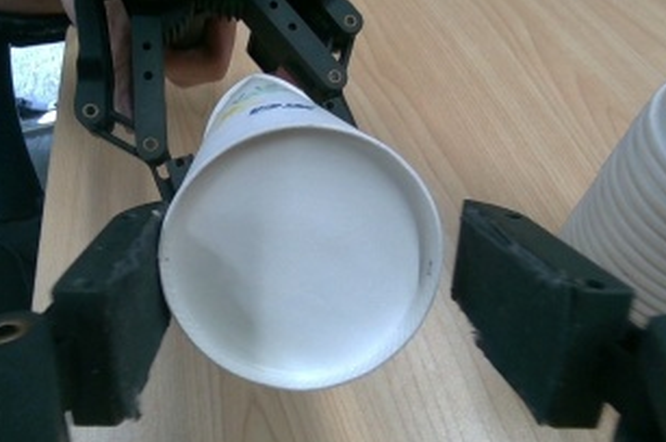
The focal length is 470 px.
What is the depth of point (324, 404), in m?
0.19
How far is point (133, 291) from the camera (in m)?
0.07
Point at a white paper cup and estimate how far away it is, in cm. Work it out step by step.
Location: (300, 250)
Edge pixels: (185, 180), (417, 328)
Size in the image = √((417 - 185)² + (328 - 180)²) = 275 px
Actual size ≈ 5.1 cm
Distance = focal length · actual size / size in the image = 470 · 5.1 / 275 = 8.7 cm
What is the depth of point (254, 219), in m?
0.08
